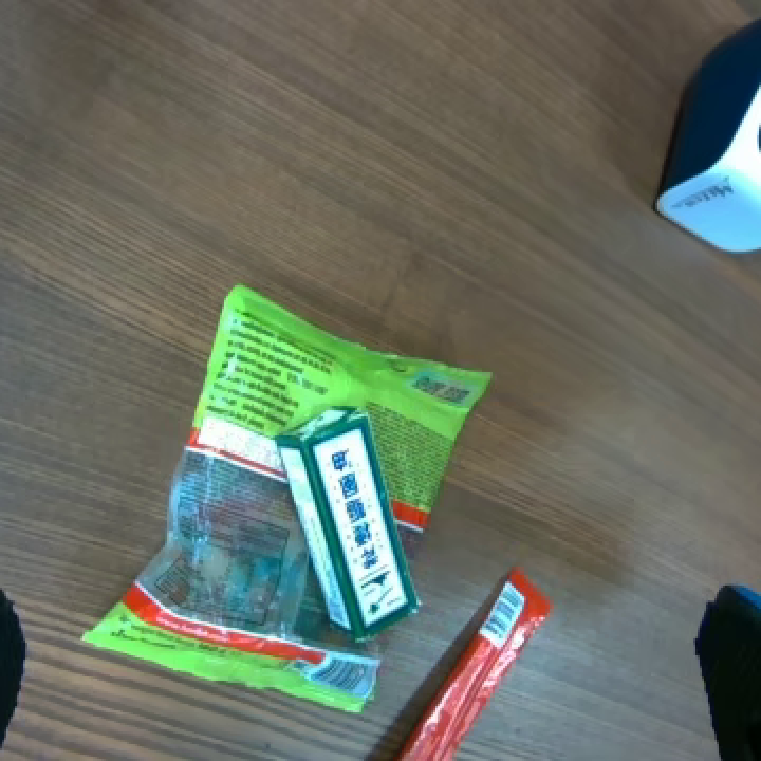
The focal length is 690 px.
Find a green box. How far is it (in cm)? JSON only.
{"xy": [328, 451], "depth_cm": 28.4}
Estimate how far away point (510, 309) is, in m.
0.38
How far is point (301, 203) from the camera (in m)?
0.33
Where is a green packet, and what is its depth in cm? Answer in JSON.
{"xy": [220, 614], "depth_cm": 28.2}
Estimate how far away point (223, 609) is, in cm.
28.2
